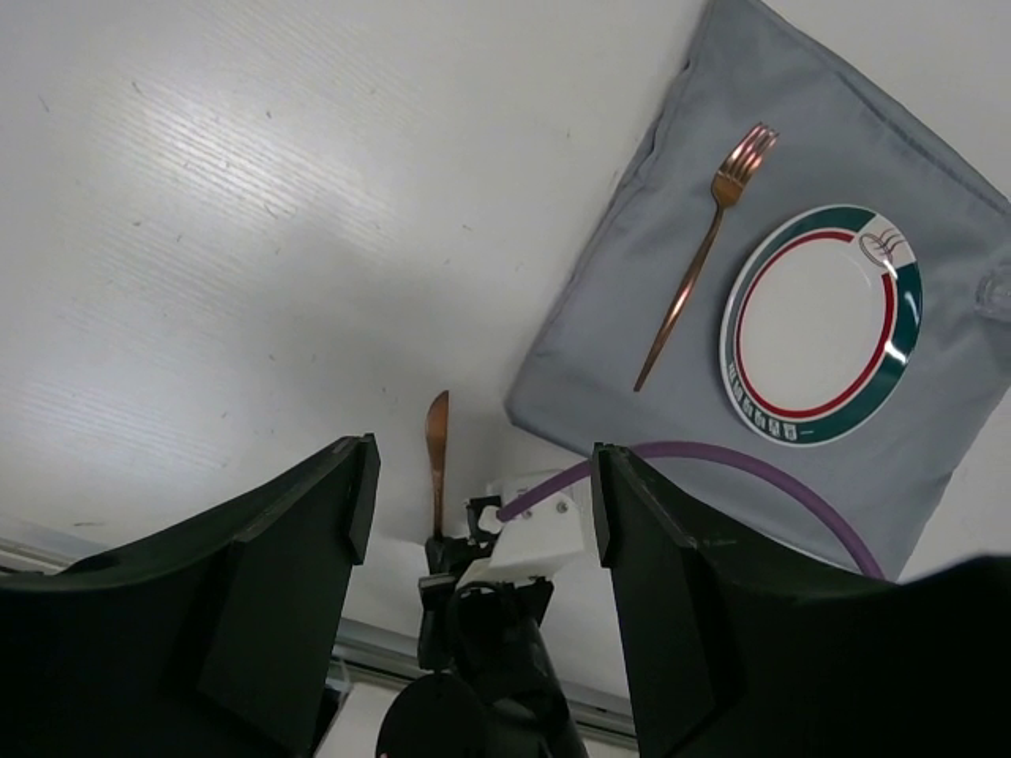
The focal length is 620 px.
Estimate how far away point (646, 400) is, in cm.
49.2
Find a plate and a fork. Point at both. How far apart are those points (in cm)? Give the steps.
Plate: pixel (819, 332), depth ≈ 52.3 cm
Fork: pixel (735, 172), depth ≈ 46.4 cm
Difference in the image plane ≈ 14.8 cm
Depth difference = 52.3 - 46.4 = 5.9 cm
Total distance = √(difference in the image plane² + depth difference²) = √(14.8² + 5.9²) = 15.9 cm
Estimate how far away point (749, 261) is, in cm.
48.1
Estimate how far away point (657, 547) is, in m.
0.092
